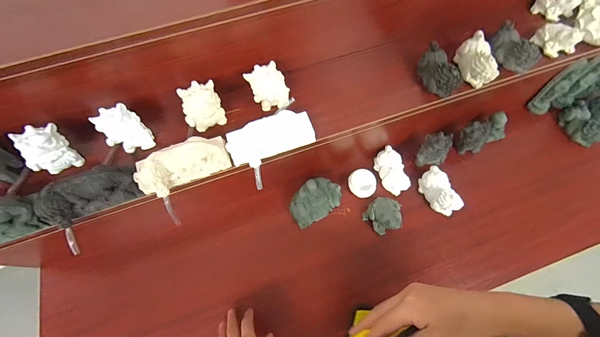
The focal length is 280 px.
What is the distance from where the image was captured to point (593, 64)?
2.452ft

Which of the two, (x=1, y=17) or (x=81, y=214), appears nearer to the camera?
(x=81, y=214)

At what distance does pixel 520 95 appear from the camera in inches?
32.21

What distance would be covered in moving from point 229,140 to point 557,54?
30.64 inches

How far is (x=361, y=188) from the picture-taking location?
0.70 m

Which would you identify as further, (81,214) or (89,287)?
(89,287)

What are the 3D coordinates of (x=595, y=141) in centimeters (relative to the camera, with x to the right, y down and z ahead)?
(79.9, -7.4, 75.3)

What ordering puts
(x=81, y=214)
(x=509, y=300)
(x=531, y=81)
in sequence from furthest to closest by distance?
(x=531, y=81) > (x=81, y=214) > (x=509, y=300)

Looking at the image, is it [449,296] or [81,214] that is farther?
[81,214]

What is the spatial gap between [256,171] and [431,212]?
0.46m

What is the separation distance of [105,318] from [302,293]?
1.497 feet

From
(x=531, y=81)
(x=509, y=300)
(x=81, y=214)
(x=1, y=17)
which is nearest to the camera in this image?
(x=509, y=300)

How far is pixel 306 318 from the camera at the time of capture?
63.4cm

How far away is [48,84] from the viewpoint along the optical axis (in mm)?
537

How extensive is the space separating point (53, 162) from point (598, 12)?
1207 mm

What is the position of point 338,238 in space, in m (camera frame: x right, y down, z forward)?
(0.095, 0.171, 0.679)

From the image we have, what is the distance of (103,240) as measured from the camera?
68.3 centimetres

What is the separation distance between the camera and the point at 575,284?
1.42 m

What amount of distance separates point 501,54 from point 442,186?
33.2cm

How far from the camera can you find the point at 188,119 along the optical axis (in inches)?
21.75

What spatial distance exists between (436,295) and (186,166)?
449mm

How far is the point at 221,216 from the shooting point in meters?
0.74

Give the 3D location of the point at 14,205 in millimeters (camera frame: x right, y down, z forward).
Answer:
(-491, 64, 480)
